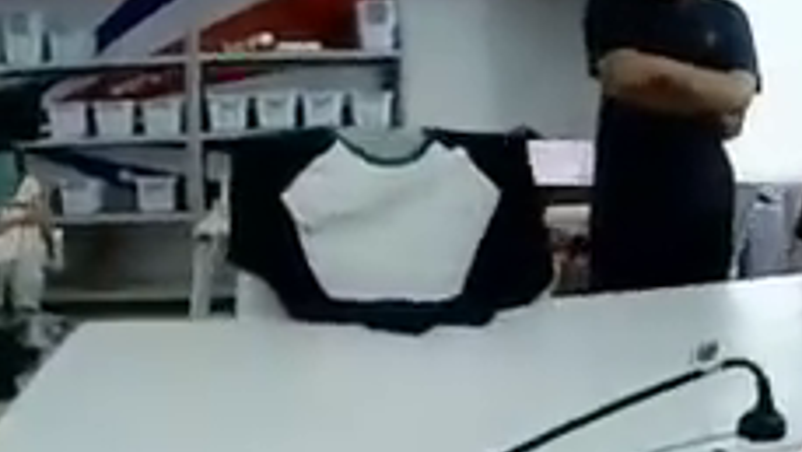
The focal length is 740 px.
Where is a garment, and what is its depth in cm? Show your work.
Position in the image: (415, 240)
Edge pixels: (232, 233), (544, 233)
Apparent size = 544 - 232 = 312 px
Actual size ≈ 45.8 cm
Distance = focal length * actual size / apparent size = 740 * 45.8 / 312 = 108.6 cm
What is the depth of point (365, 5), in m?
5.028
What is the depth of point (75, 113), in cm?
487.0
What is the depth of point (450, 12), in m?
5.136
